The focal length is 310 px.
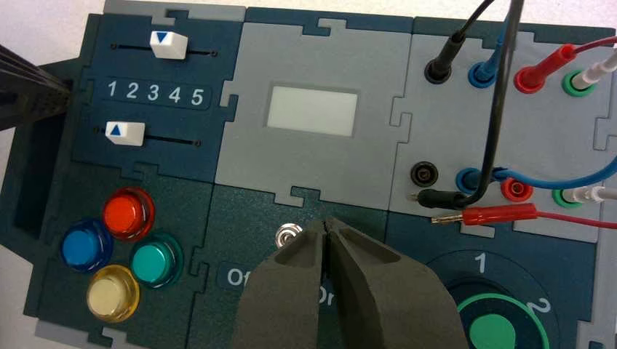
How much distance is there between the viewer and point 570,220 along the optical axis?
0.432 ft

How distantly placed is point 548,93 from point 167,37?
0.680 ft

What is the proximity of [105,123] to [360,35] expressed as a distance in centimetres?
16.5

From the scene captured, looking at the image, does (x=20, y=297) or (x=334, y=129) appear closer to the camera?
(x=334, y=129)

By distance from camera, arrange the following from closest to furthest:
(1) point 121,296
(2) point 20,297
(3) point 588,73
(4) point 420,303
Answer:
(4) point 420,303, (3) point 588,73, (1) point 121,296, (2) point 20,297

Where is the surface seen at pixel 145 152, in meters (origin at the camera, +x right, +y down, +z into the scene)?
(-0.098, -0.013, 0.188)

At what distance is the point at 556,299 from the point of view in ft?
0.48

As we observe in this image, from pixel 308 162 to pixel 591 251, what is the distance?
0.476 ft

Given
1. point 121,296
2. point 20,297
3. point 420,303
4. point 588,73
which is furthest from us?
point 20,297

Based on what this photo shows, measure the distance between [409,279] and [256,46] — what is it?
6.20 inches

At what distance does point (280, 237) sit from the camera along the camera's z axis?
17.0 cm

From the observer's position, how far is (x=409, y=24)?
0.562 ft

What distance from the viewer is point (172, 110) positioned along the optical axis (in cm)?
18.7

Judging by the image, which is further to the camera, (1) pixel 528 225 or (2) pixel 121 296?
(2) pixel 121 296

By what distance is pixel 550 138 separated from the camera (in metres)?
0.15

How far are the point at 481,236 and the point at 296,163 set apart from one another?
0.10 m

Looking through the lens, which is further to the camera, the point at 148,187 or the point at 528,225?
the point at 148,187

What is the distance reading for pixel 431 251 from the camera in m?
0.16

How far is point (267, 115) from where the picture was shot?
17.9 cm

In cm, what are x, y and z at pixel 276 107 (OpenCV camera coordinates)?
(-1.7, -3.8, 17.9)

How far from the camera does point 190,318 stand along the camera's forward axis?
174 millimetres

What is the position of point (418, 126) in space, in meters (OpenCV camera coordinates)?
(0.059, -0.025, 0.165)

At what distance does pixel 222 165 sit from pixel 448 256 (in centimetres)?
13.2
